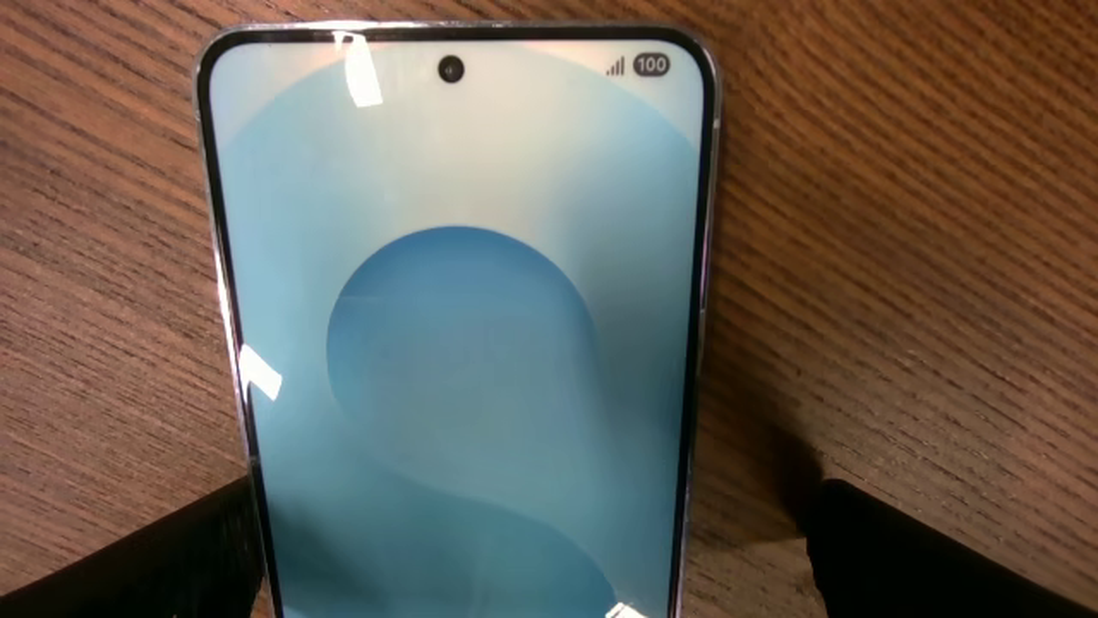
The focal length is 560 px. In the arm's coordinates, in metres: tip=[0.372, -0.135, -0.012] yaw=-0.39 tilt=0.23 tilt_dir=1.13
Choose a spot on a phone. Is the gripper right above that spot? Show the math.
Phone: at (458, 169)
Spot straight below the gripper: (544, 507)
Gap right in the image ≈ -0.012 m
Gap up in the image ≈ 0.056 m
Image right, in the arm's axes = (cos(yaw), sin(yaw)) = (cos(-0.39), sin(-0.39)) = (0.925, -0.380)
Image up, in the arm's axes = (-sin(yaw), cos(yaw)) = (0.380, 0.925)
Move = gap right × image right + gap up × image up = -0.012 × (0.925, -0.380) + 0.056 × (0.380, 0.925) = (0.010, 0.056) m
Goal = tip + move = (0.372, -0.135) + (0.010, 0.056) = (0.382, -0.079) m
Length of the move = √(0.010² + 0.056²) = 0.057 m
Lined up (within 0.02 m)? 0.057 ≥ 0.02, so no
